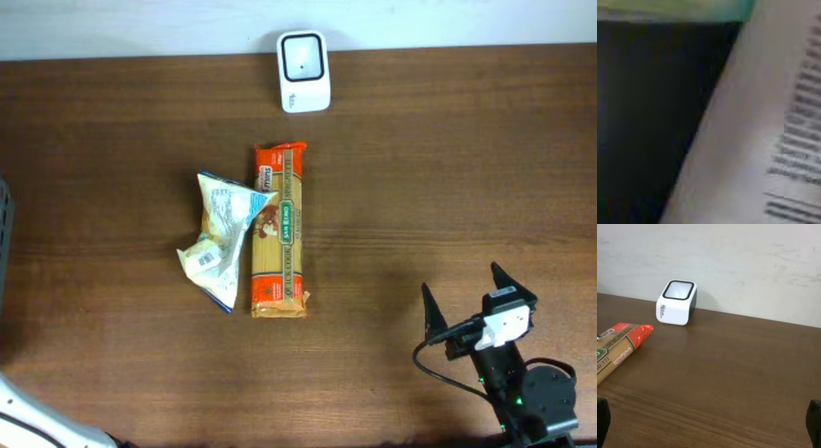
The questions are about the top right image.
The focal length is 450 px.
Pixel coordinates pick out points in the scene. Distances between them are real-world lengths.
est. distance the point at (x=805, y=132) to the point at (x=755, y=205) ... 1.4 cm
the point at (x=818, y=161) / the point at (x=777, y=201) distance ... 0.9 cm
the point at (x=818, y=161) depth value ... 6.9 cm
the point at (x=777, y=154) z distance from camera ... 7.1 cm
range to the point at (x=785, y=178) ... 7.0 cm
